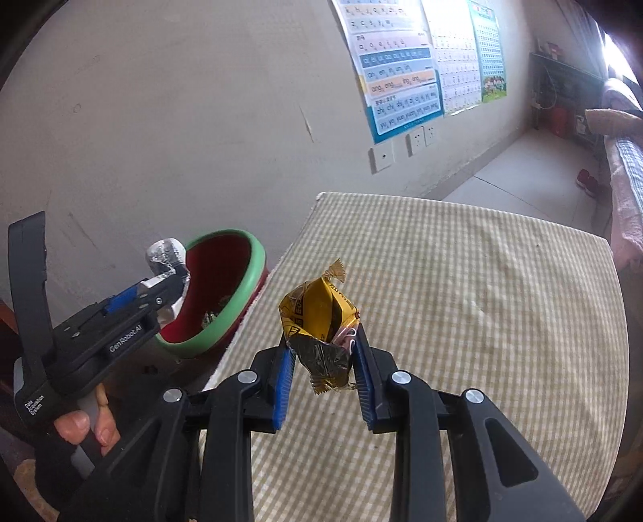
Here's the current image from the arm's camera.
### Roughly how far is pixel x=426, y=102 from pixel x=150, y=206 in the actual scene?
A. 59 cm B. 141 cm C. 218 cm D. 91 cm
D. 91 cm

### Estimate how far from the lens pixel x=150, y=206 is.
A. 44 cm B. 73 cm C. 27 cm D. 16 cm
A. 44 cm

### What's the distance from my viewpoint to pixel x=266, y=115?
A. 27 cm B. 48 cm
B. 48 cm

### Which is farther away in this picture, pixel x=459, y=363 or pixel x=390, y=157?
A. pixel x=390, y=157 B. pixel x=459, y=363
A. pixel x=390, y=157

### For this photo, is pixel x=112, y=261 or pixel x=426, y=102 closer to the camera?
A. pixel x=112, y=261 B. pixel x=426, y=102
A. pixel x=112, y=261

### How far does pixel x=481, y=278 lie from the point of view of this shot?
A. 12 cm B. 53 cm C. 26 cm
C. 26 cm

